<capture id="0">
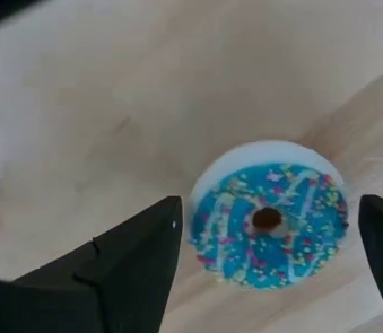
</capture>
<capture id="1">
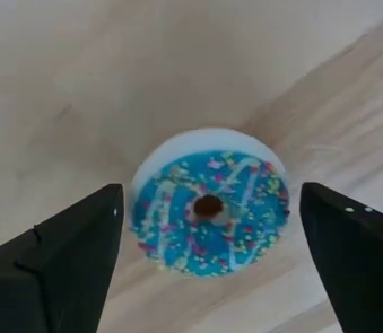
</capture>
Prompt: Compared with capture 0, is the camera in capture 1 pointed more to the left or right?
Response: Right.

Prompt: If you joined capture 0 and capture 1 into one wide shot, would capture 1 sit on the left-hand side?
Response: No.

